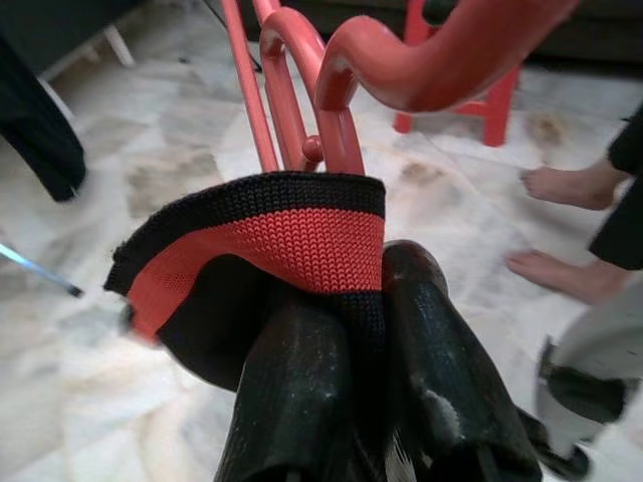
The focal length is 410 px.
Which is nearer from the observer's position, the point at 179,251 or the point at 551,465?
the point at 179,251

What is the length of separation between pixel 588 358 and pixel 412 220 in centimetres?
66.9

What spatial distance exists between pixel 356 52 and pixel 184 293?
0.06 meters

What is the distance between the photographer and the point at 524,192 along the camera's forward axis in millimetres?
1064

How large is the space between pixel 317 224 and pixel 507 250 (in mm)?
1003

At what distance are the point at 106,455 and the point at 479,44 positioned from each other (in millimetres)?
1033

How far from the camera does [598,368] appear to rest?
1.324 ft

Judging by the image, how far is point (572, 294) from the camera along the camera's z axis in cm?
89.1

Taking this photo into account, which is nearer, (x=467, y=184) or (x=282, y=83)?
(x=282, y=83)

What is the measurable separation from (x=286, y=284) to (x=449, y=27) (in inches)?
1.88

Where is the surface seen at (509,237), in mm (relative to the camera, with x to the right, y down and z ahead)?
(443, -7, 986)

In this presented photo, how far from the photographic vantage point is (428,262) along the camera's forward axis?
0.08m

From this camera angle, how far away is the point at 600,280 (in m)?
0.85

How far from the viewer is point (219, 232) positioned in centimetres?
6.5

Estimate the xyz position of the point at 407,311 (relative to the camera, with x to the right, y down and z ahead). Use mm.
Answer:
(13, 11, 66)

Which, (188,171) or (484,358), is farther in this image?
(188,171)

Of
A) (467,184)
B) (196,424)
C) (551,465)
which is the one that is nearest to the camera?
(551,465)

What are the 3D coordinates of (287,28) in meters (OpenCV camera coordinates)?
(-0.008, -0.047, 0.092)

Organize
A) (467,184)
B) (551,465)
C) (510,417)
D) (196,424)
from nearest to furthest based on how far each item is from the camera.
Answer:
(510,417)
(551,465)
(196,424)
(467,184)

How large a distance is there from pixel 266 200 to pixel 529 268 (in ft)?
3.22

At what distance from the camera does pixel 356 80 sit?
7.0 centimetres

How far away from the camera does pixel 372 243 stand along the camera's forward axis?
0.221 ft

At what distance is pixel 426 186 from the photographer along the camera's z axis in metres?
1.12
